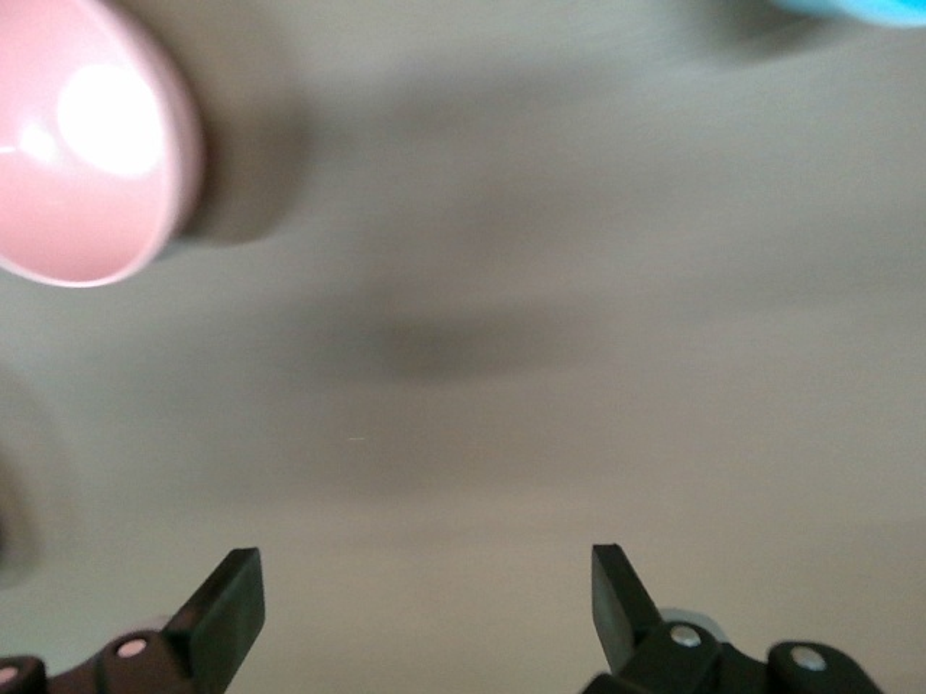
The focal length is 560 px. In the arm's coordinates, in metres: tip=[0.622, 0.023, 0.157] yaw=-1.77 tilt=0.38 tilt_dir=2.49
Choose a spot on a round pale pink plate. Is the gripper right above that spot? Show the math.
Round pale pink plate: pixel (102, 138)
Spot straight below the gripper: (494, 328)
Error right in the image ≈ -0.205 m
Error up in the image ≈ 0.099 m
Image right, in the arm's axes = (cos(yaw), sin(yaw)) = (cos(-1.77), sin(-1.77)) = (-0.198, -0.980)
Image up, in the arm's axes = (-sin(yaw), cos(yaw)) = (0.980, -0.198)
Move = error right × image right + error up × image up = -0.205 × (-0.198, -0.980) + 0.099 × (0.980, -0.198) = (0.138, 0.181) m
New position = tip + move = (0.622, 0.023) + (0.138, 0.181) = (0.760, 0.204) m
Length of the move = √(0.138² + 0.181²) = 0.228 m
Lined up (within 0.02 m)? 0.228 ≥ 0.02, so no
